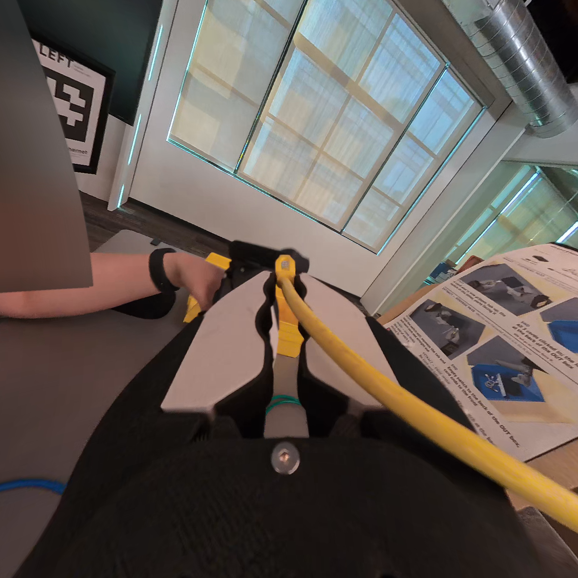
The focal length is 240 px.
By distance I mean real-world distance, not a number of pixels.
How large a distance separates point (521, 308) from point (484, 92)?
12.130 feet

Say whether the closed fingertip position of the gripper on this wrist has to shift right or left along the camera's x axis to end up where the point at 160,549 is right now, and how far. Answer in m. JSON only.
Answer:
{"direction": "left", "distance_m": 0.019}

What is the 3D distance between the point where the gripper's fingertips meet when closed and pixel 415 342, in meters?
0.417

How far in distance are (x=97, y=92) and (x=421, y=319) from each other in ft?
3.420

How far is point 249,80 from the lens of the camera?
2346 millimetres

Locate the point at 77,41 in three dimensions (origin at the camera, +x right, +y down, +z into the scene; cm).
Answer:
(-86.0, -100.7, 98.8)

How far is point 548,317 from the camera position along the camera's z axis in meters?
0.362

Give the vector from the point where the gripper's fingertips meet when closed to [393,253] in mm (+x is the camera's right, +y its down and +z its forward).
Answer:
(1549, -523, 3453)

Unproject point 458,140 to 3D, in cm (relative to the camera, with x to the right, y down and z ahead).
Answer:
(210.7, -184.8, 301.7)

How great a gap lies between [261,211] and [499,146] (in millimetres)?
2819

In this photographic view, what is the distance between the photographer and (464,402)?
1.181 feet

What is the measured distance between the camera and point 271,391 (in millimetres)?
80

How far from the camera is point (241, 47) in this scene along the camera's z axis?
2.215 m

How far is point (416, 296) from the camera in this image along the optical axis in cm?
52.4

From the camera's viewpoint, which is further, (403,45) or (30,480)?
(403,45)

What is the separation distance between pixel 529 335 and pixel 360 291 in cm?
358.2

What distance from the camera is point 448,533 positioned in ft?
0.134

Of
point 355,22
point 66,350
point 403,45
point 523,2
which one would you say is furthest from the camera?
point 403,45

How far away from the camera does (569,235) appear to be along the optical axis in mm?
4108

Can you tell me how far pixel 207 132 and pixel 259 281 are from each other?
2969mm

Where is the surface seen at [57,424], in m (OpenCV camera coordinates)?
(-0.274, 0.160, 0.287)

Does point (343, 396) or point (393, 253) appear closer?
point (343, 396)

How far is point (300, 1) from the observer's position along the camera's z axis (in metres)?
2.142

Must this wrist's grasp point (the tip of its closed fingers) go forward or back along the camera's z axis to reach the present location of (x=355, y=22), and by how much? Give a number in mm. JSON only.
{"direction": "forward", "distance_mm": 2133}

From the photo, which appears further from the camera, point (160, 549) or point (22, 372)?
point (22, 372)

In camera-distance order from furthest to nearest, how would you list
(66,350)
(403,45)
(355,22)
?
(403,45) > (355,22) > (66,350)

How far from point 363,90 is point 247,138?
4.336 feet
